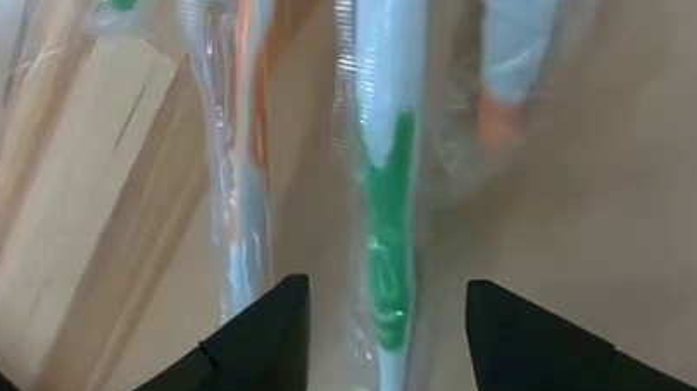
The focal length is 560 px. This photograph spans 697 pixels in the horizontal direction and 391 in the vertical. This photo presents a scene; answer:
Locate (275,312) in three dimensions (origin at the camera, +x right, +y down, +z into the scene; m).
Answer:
(-0.012, 0.019, 0.088)

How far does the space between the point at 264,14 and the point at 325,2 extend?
0.013 metres

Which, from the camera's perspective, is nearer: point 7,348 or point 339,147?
point 339,147

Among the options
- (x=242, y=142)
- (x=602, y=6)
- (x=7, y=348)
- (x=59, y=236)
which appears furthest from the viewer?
(x=7, y=348)

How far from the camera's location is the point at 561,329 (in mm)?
82

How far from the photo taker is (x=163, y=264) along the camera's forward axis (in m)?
0.157

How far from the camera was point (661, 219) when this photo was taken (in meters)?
0.109

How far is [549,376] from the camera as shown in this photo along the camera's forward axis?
0.239 ft

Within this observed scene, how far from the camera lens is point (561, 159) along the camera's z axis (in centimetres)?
11.1

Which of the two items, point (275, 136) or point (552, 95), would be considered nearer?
point (552, 95)

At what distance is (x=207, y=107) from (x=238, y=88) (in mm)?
14

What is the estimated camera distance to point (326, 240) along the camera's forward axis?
0.135m

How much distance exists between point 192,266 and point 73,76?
0.195 ft

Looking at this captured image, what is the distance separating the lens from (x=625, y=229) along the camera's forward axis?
0.366ft

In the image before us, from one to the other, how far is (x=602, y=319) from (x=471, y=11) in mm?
70

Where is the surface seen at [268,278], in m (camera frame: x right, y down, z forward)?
(-0.020, 0.021, 0.139)

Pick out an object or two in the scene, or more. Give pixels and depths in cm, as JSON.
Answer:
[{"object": "green-handled toothbrush", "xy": [378, 231], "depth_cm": 11.4}, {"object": "orange-accented toothbrush", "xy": [244, 147], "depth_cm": 12.5}]

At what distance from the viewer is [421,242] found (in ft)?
0.417
